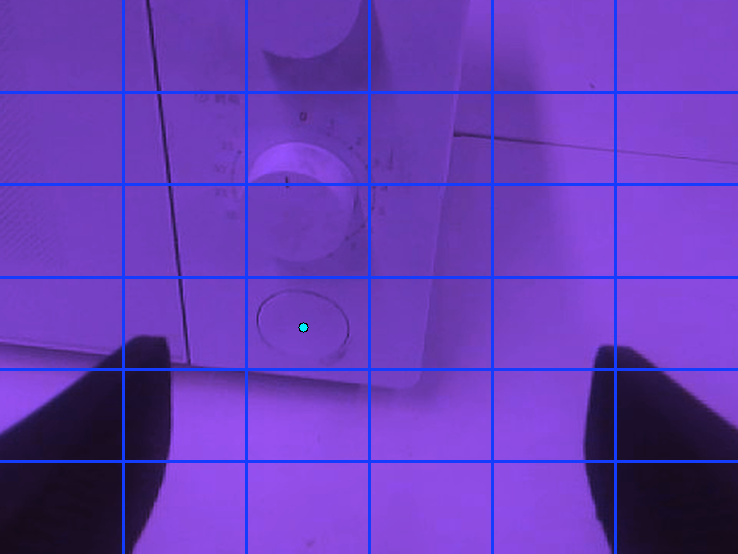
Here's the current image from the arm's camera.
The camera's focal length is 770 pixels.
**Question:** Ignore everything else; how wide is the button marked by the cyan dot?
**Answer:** Approx. 0.035 meters.

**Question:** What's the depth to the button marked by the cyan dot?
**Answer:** Approx. 0.294 meters.

